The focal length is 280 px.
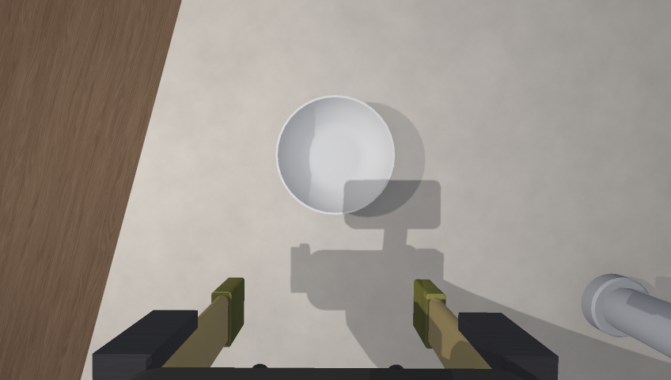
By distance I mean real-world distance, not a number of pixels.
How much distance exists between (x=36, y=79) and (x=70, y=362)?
1131 millimetres

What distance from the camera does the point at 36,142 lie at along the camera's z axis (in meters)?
1.12

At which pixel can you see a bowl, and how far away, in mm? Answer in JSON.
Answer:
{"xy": [335, 154], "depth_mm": 424}

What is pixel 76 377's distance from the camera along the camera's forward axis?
1150mm

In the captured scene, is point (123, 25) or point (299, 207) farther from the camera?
point (123, 25)

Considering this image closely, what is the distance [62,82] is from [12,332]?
1015 millimetres

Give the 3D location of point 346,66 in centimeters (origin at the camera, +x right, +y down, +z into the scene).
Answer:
(1.6, -18.4, 42.3)

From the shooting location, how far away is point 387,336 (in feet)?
1.44

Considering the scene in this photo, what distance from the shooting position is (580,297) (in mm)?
438

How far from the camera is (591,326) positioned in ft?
1.44

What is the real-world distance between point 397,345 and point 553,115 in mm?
422

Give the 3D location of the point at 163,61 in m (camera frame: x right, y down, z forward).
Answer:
(-0.670, -0.501, 1.109)

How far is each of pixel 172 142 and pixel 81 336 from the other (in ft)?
4.09

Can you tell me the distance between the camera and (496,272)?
1.430 ft

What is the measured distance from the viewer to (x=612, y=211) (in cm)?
43.4

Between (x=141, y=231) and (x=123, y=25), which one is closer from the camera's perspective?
(x=141, y=231)

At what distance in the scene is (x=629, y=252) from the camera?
1.432ft
